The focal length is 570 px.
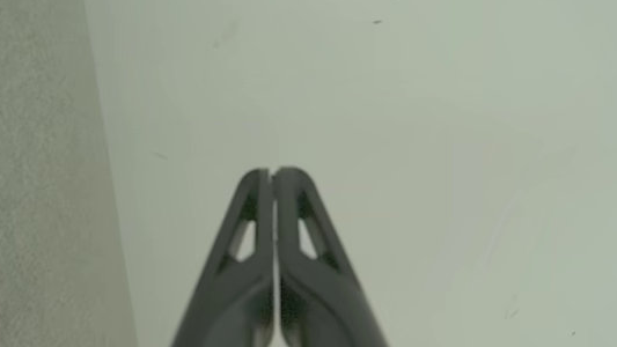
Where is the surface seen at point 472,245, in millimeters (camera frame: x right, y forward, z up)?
(174, 643, -76)

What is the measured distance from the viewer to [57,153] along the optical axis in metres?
0.285

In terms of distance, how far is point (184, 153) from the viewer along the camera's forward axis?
0.602 m

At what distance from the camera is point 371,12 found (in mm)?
515

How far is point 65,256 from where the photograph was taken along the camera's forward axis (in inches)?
12.14

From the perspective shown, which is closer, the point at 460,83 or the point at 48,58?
the point at 48,58

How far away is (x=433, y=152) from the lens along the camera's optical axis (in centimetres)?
58.6

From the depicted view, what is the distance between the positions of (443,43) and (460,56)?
2.0 cm

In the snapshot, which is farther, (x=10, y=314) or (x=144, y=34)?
(x=144, y=34)

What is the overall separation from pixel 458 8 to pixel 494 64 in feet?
0.213

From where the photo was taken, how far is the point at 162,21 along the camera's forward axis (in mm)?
534

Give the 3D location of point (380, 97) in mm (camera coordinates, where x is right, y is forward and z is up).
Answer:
(68, 555, 73)

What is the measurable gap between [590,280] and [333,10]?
1.365 feet

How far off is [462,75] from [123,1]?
1.113ft

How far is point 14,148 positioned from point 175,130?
0.355 metres

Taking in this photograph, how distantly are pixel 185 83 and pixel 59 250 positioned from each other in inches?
11.49

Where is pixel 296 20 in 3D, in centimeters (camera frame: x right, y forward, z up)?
(-1.2, 52.0, 14.3)

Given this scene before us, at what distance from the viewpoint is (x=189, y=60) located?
54.8 cm

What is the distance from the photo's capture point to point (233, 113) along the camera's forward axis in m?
0.573

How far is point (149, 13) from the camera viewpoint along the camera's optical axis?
53.3cm

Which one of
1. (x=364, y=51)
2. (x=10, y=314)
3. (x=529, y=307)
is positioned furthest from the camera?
(x=529, y=307)

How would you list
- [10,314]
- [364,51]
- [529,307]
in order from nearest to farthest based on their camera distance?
[10,314]
[364,51]
[529,307]
